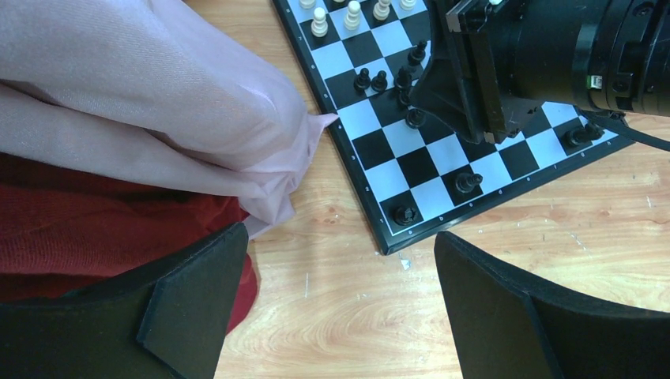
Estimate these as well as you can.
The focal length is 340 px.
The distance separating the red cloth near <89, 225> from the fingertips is 90 mm.
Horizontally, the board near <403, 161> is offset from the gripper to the right.
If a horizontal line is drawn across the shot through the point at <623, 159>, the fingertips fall below it.
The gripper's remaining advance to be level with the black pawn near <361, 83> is 205 mm.
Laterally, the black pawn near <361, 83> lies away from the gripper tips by 16 mm right.
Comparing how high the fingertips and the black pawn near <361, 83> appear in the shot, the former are lower.
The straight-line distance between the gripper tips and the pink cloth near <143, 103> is 91 mm.
